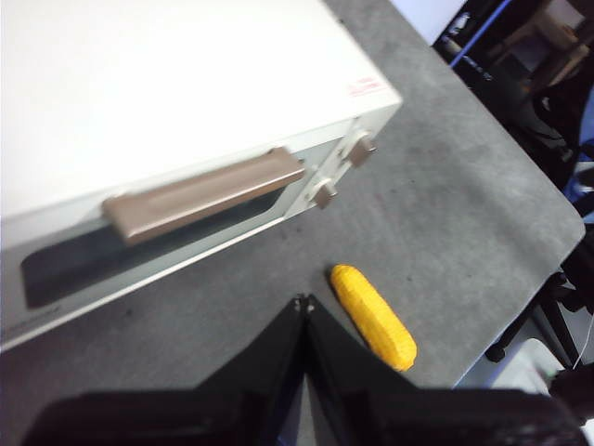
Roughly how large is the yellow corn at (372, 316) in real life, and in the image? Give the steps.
Actual span: about 13.5 cm
Edges: (334, 266), (410, 367)
Span in the image = sqrt((410 - 334)^2 + (367 - 266)^2) = 126 px
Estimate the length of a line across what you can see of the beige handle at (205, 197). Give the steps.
Actual span: about 2.6 cm
Edges: (199, 176), (211, 215)
Span in the image = sqrt((211 - 199)^2 + (215 - 176)^2) = 41 px
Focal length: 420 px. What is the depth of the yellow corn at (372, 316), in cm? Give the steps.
Depth = focal length * actual span / span in the image = 420 * 13.5 / 126 = 45.0 cm
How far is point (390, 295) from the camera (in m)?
0.534
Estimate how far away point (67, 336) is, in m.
0.359
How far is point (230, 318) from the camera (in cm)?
42.8
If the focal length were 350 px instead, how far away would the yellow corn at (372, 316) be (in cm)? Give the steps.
Depth = focal length * actual span / span in the image = 350 * 13.5 / 126 = 37.5 cm
